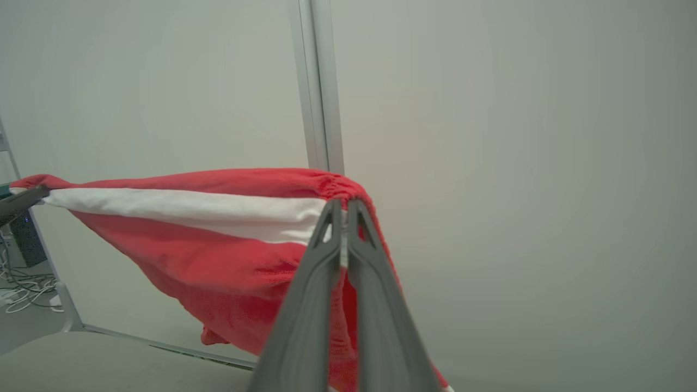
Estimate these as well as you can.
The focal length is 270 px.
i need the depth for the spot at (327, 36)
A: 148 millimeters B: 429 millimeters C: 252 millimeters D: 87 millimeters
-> B
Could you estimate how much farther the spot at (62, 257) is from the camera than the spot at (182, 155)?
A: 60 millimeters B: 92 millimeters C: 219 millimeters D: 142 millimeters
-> C
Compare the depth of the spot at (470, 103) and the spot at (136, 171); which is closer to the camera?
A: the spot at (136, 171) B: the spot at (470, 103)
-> B
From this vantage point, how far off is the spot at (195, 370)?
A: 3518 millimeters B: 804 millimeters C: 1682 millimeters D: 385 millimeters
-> D
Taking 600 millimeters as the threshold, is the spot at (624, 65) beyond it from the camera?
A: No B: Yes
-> A
